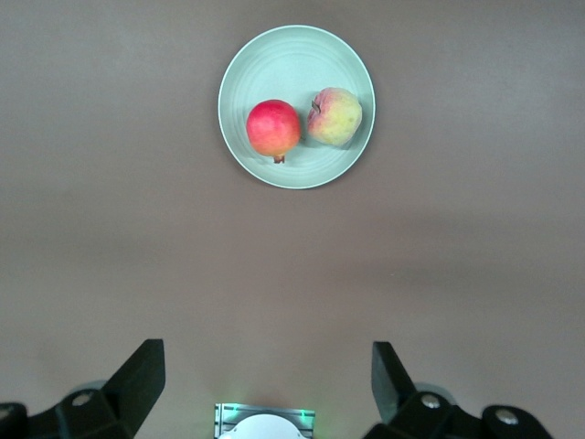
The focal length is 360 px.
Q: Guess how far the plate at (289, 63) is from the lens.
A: Roughly 511 mm
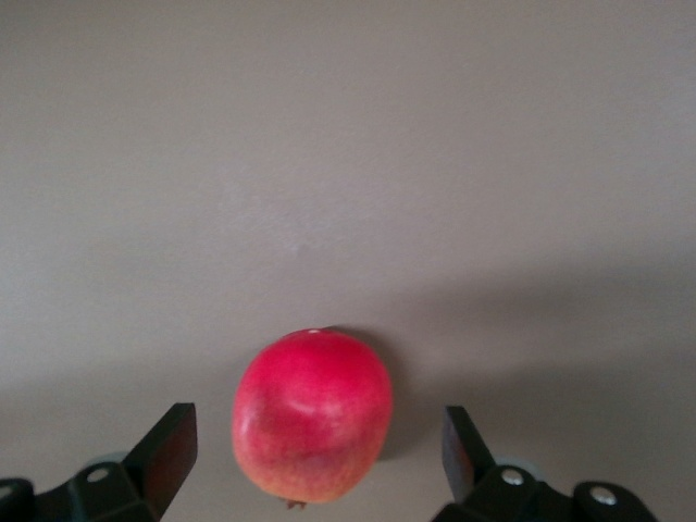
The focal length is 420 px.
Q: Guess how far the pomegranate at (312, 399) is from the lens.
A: Roughly 172 mm
